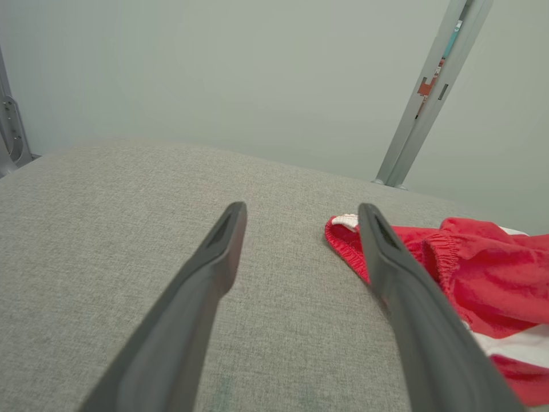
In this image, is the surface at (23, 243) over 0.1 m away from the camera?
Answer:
yes
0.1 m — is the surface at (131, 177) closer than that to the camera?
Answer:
no
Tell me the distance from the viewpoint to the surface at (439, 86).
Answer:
~0.576 m
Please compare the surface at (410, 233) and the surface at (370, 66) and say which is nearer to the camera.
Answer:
the surface at (410, 233)
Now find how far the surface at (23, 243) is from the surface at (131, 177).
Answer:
~0.117 m
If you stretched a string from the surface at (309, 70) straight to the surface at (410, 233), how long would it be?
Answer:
~0.476 m
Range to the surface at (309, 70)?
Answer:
~0.595 m
